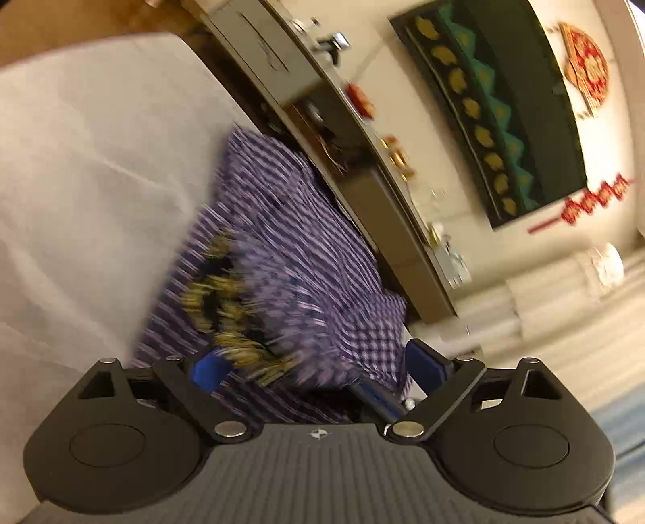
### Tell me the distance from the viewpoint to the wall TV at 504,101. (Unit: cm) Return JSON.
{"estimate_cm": 121.2}

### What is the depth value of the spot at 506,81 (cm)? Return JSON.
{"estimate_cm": 113.4}

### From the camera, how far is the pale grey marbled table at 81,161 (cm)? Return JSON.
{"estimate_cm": 15.0}

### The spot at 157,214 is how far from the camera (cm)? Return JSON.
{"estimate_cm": 20.1}

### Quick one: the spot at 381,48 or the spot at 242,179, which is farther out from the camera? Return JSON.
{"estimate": "spot at 381,48"}

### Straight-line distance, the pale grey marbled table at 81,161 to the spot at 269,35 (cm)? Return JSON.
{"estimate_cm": 130.1}

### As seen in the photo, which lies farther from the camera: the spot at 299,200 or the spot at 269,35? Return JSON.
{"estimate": "spot at 269,35"}

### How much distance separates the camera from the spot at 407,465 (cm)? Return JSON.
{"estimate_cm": 5.0}

